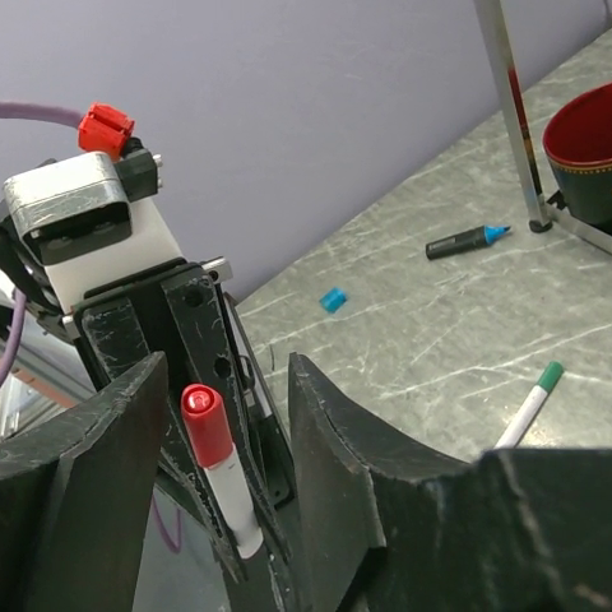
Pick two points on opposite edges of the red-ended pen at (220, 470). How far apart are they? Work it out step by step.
Physical size ≈ 1.2 cm
Opposite edges: (206, 475), (239, 465)
Apparent size = √((239 − 206)² + (475 − 465)²) = 34 px
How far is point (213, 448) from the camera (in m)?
0.155
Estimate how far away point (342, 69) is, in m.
0.689
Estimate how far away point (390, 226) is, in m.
0.729
